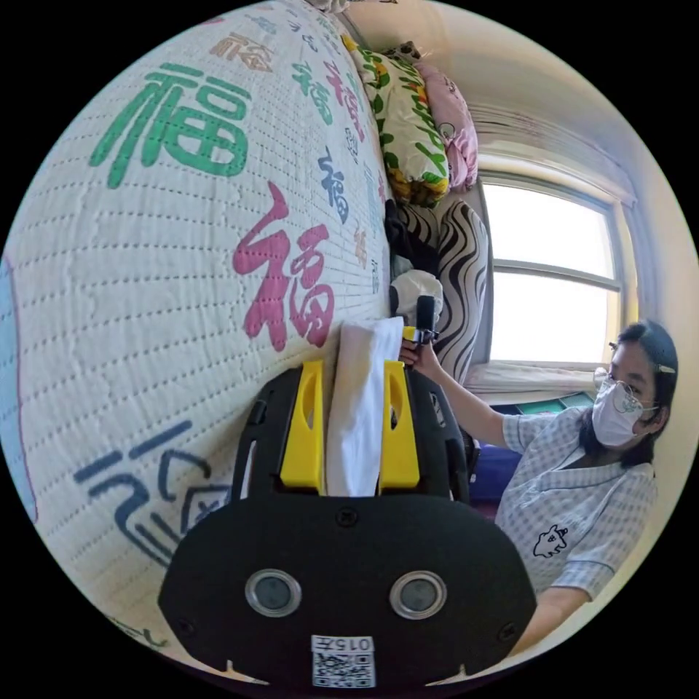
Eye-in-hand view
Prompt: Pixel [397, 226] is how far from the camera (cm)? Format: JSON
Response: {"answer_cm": 55.2}

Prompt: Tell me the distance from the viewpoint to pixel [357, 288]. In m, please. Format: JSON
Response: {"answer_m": 0.291}

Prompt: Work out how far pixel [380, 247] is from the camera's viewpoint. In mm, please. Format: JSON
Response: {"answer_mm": 449}

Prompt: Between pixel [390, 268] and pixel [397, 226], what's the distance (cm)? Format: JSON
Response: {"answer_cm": 14.2}

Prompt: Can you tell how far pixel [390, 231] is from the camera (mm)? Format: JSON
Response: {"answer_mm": 547}

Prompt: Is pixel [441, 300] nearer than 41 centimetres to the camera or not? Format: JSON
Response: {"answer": false}

